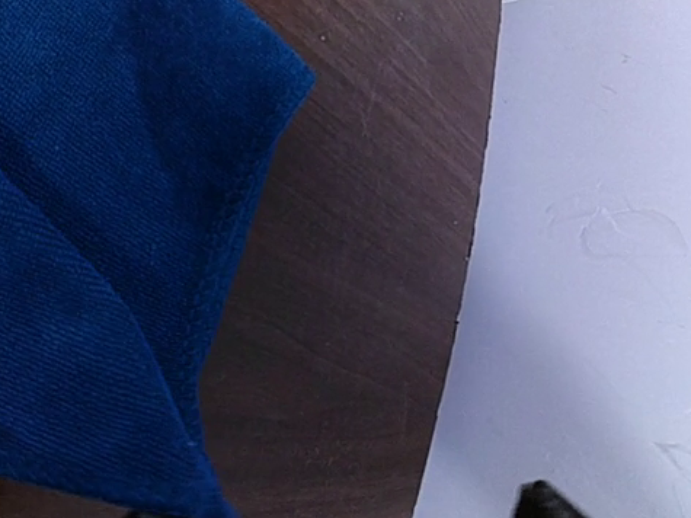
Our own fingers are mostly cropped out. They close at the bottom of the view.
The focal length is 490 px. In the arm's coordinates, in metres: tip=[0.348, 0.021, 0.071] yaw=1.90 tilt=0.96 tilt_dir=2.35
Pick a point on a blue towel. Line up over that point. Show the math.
Blue towel: pixel (85, 106)
Spot straight below the gripper: (194, 440)
Error right in the picture ~ -0.028 m
Error up in the picture ~ 0.089 m
Picture right, in the arm's axes = (cos(yaw), sin(yaw)) = (cos(1.90), sin(1.90)) = (-0.323, 0.946)
Picture up, in the arm's axes = (-sin(yaw), cos(yaw)) = (-0.946, -0.323)
Move = error right * picture right + error up * picture up = -0.028 * (-0.323, 0.946) + 0.089 * (-0.946, -0.323) = (-0.075, -0.055) m
New position = tip + move = (0.348, 0.021) + (-0.075, -0.055) = (0.273, -0.034) m
Distance to move = sqrt((-0.075)**2 + (-0.055)**2) = 0.093 m
Already lined up (within 0.02 m)? 0.093 >= 0.02, so no
